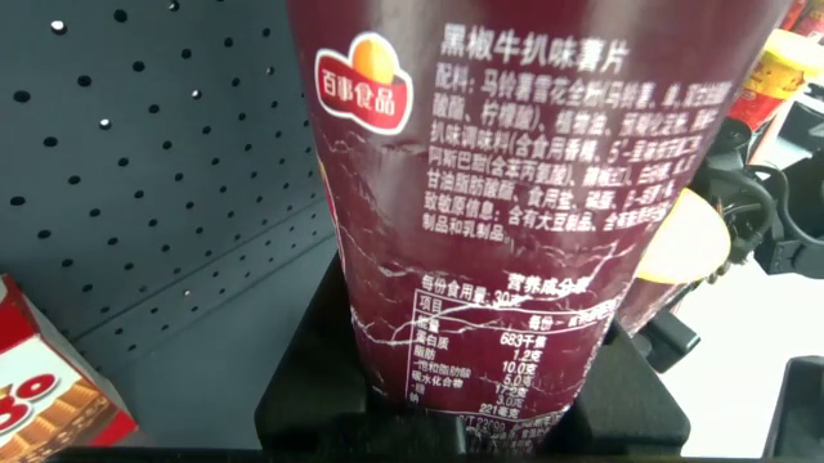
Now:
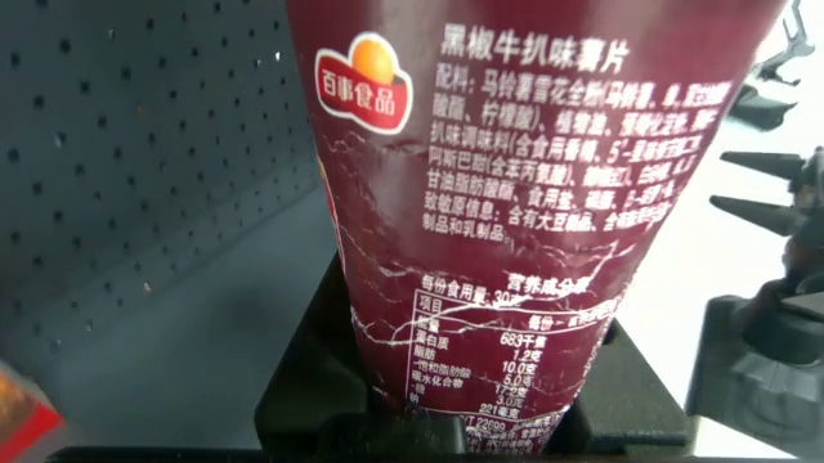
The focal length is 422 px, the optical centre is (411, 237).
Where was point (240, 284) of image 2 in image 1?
[284, 313]
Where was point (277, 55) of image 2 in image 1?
hidden
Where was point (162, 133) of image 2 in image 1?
[229, 157]
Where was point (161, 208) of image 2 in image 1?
[216, 233]
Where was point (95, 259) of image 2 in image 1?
[146, 284]
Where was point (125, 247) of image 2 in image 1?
[176, 272]
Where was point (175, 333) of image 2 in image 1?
[217, 363]
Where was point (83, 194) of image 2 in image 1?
[143, 219]
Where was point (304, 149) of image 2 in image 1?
hidden
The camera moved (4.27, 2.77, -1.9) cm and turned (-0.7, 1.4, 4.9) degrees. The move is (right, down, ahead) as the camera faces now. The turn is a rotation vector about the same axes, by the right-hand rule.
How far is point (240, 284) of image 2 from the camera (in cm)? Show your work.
In image 1: (284, 313)
Lens distortion: small
With the camera's turn undone = (284, 313) rotated by (0.7, -1.4, -4.9) degrees = (280, 319)
Parallax in x = 280 - 240 = 40 px
Pixels from centre = 280 - 411 = -131 px
Depth = (focal length × move right - pixels from centre × move ahead) / parallax = (422 × 4.27 - (-131) × (-1.9)) / 40 = (1801.94 - 248.9) / 40 = 1553.04 / 40 = 38.8 cm
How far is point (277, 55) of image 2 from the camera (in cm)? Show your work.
In image 1: hidden, so can't triangulate
Estimated depth ≈ 33.7 cm
